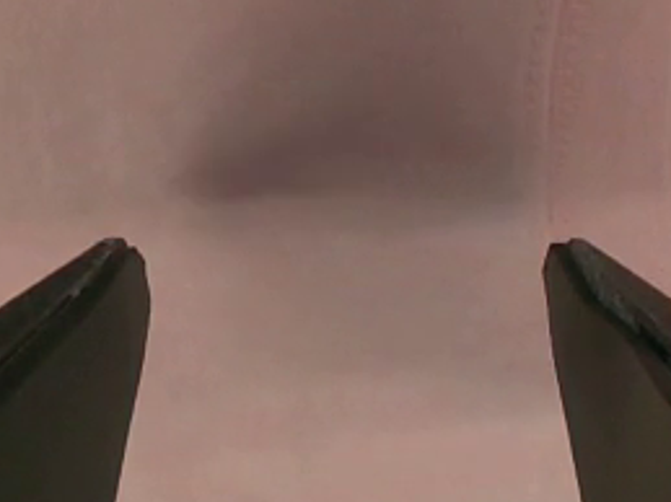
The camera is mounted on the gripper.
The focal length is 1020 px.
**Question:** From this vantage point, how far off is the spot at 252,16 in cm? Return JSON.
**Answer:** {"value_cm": 15.3}

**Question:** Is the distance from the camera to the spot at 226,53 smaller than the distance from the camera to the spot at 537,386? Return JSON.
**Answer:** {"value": true}

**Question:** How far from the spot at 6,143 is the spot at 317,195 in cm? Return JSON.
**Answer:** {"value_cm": 5.1}

